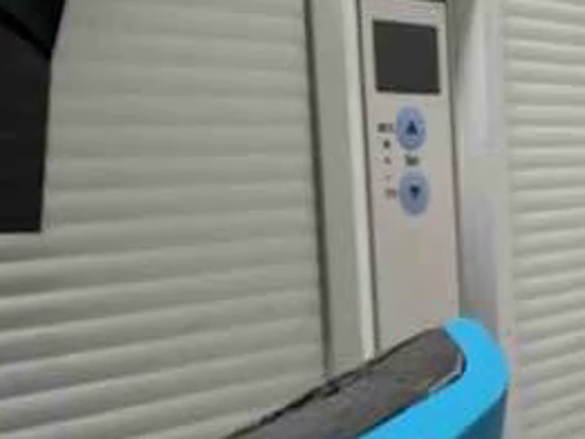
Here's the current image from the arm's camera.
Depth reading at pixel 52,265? 6.6 inches.
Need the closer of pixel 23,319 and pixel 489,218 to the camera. Pixel 23,319.
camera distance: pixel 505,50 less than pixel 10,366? No.
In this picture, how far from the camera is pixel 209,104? 7.2 inches.
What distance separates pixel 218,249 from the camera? 7.3 inches.
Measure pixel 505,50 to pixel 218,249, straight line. 3.3 inches.
